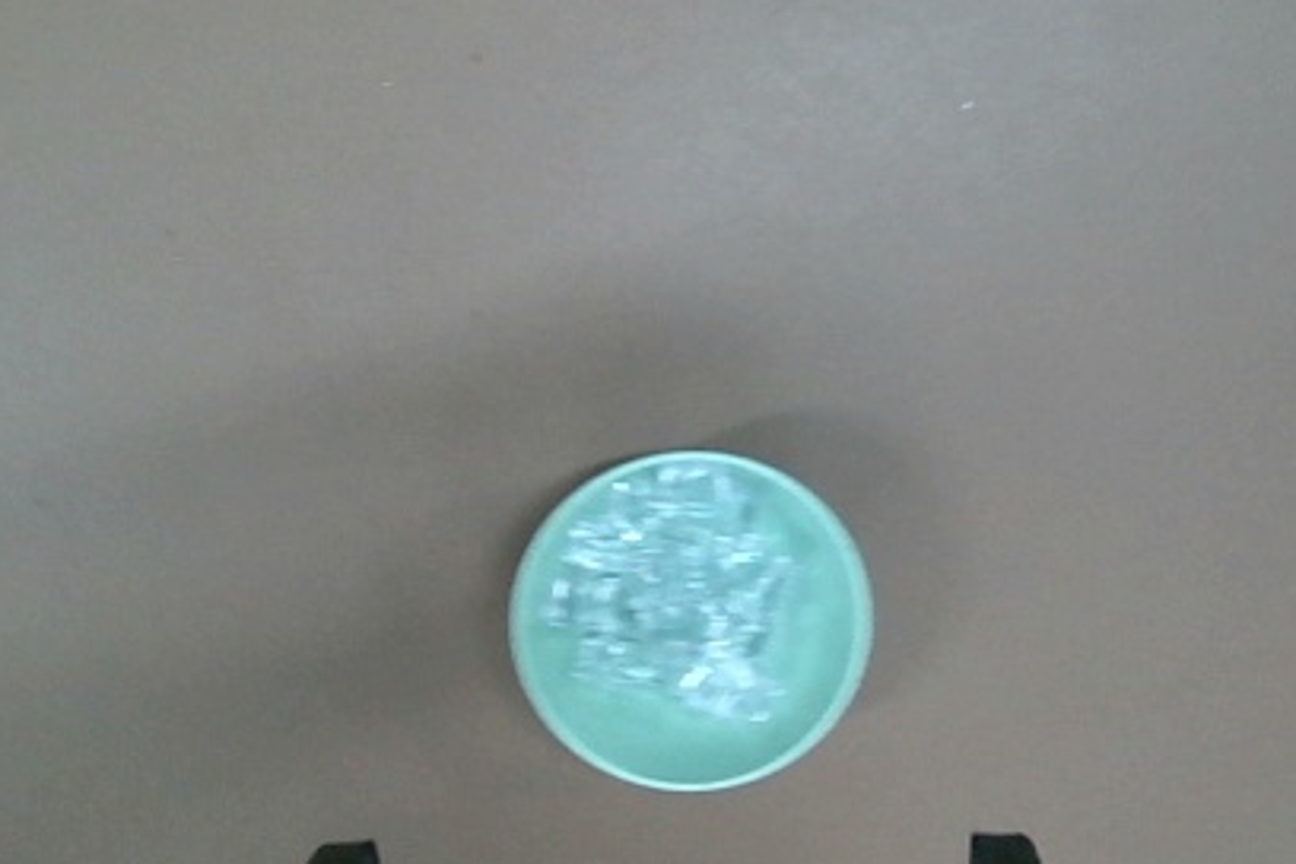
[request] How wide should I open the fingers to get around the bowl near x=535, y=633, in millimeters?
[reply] 138mm
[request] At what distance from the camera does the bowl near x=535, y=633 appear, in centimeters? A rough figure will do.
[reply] 47cm
